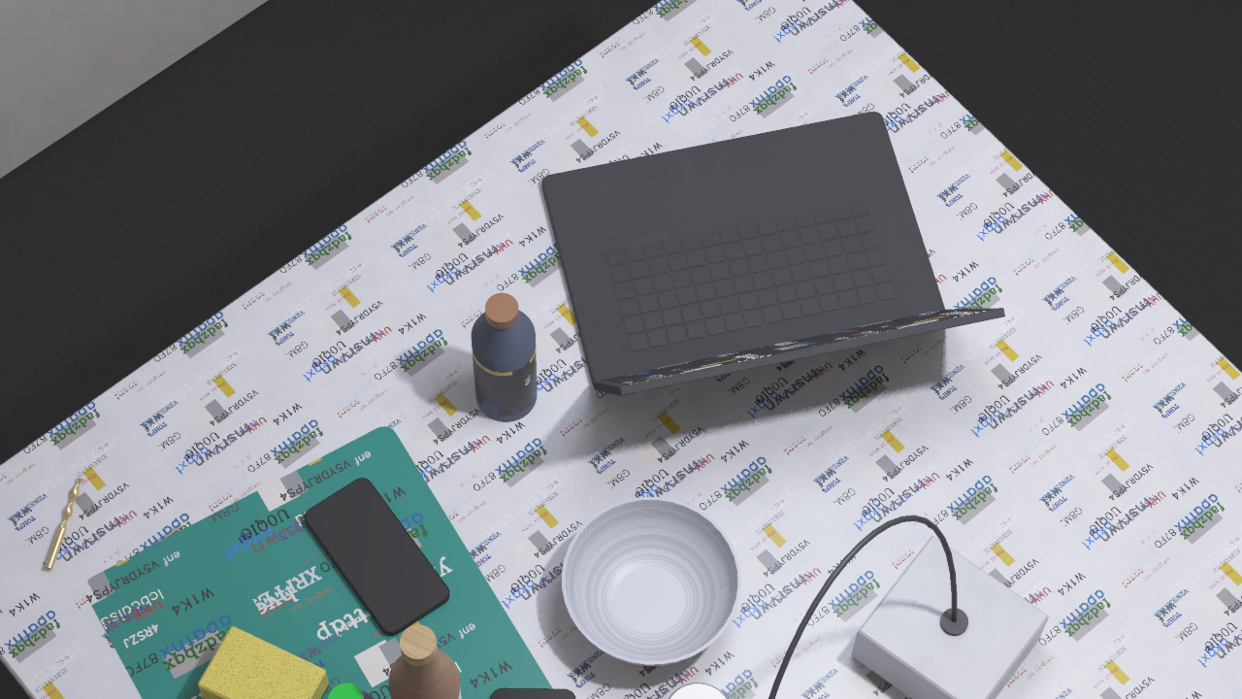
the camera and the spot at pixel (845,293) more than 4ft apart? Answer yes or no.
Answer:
Yes.
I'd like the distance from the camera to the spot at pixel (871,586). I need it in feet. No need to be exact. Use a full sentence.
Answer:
The distance between the lens and the spot at pixel (871,586) is 8ft.
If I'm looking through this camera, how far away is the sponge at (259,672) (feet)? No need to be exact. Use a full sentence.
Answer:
The z-distance from the camera to the sponge at (259,672) is 8ft.
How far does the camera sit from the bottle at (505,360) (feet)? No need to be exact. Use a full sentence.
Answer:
The bottle at (505,360) has a depth from the camera of 8ft.
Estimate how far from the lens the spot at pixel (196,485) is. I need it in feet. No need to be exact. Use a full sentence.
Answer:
The spot at pixel (196,485) sits 8ft from the camera.
